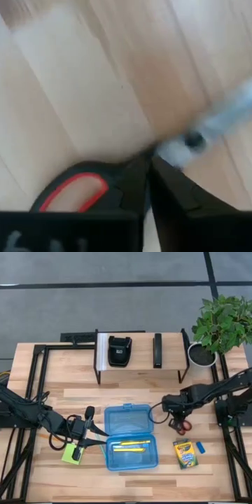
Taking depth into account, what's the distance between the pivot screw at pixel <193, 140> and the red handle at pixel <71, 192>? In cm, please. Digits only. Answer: 8.2
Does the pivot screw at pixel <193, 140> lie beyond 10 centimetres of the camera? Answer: yes
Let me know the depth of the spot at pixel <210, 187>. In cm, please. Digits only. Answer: 14.0
